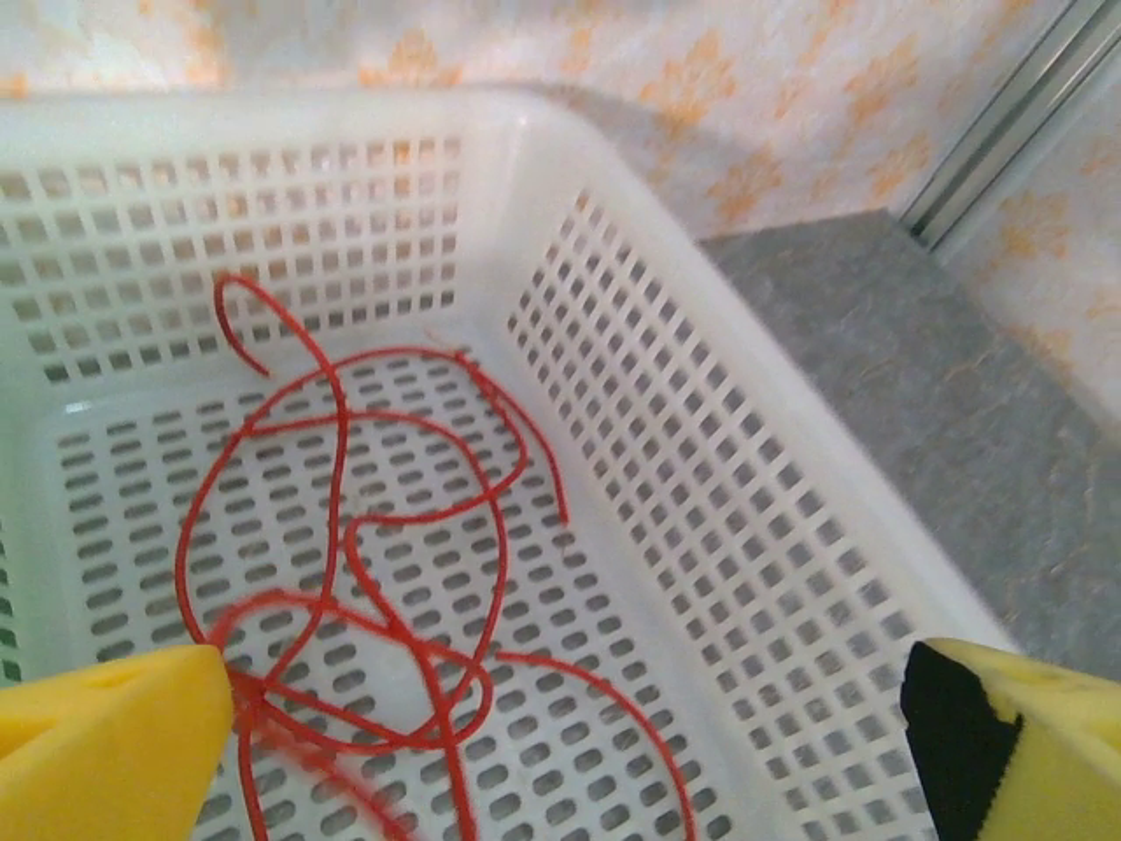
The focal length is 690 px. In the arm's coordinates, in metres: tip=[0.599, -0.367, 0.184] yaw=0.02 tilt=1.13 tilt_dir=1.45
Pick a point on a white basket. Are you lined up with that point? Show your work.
White basket: pixel (701, 528)
Spot straight below the gripper: (427, 828)
Gap right in the picture ≈ 0.082 m
Gap up in the picture ≈ 0.091 m
Picture right, in the arm's axes = (cos(yaw), sin(yaw)) = (cos(0.02), sin(0.02)) = (1.000, 0.020)
Picture up, in the arm's axes = (-sin(yaw), cos(yaw)) = (-0.020, 1.000)
Move = gap right · picture right + gap up · picture up = 0.082 · (1.000, 0.020) + 0.091 · (-0.020, 1.000) = (0.080, 0.093) m
Target = tip + move = (0.599, -0.367) + (0.080, 0.093) = (0.679, -0.274) m
Distance to move = √(0.080² + 0.093²) = 0.123 m
Lined up (within 0.02 m)? 0.123 ≥ 0.02, so no
